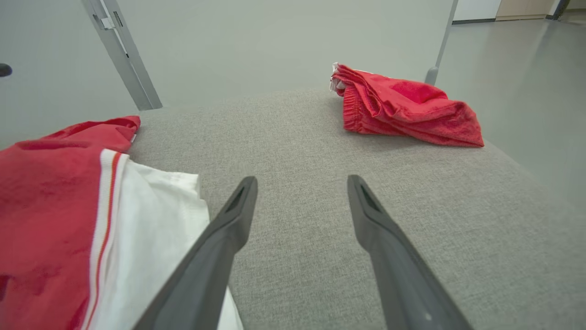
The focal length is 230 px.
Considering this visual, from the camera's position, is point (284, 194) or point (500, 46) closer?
point (284, 194)

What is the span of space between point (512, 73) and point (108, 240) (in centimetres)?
256.3

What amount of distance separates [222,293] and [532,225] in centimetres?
24.2

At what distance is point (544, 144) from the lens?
1.03 m

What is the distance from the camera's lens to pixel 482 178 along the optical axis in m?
0.22

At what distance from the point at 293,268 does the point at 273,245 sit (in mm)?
22

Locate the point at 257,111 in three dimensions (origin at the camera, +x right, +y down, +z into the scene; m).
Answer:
(-0.051, -0.081, 0.339)

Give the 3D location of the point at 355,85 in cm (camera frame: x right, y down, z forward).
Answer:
(7.0, -8.9, 25.1)

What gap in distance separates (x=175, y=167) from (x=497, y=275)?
290 mm

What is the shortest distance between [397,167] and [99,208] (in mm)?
247

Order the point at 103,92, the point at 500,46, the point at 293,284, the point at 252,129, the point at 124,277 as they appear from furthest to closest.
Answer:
the point at 500,46 > the point at 103,92 > the point at 252,129 > the point at 293,284 > the point at 124,277

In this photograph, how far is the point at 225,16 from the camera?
1.952 feet

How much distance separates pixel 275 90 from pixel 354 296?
0.69m

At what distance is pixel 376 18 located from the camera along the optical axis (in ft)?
2.21

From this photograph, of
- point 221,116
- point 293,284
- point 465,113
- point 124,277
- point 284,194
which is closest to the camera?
point 124,277

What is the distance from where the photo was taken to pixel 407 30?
2.349ft

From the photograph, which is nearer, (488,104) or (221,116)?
(221,116)

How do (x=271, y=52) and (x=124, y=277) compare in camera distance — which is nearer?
(x=124, y=277)

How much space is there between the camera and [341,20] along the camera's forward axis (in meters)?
0.66

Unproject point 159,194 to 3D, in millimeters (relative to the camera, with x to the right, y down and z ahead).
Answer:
(-92, 20, 155)

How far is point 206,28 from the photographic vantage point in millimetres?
603

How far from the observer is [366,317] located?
135 millimetres

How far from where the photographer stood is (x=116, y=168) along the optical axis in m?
0.15
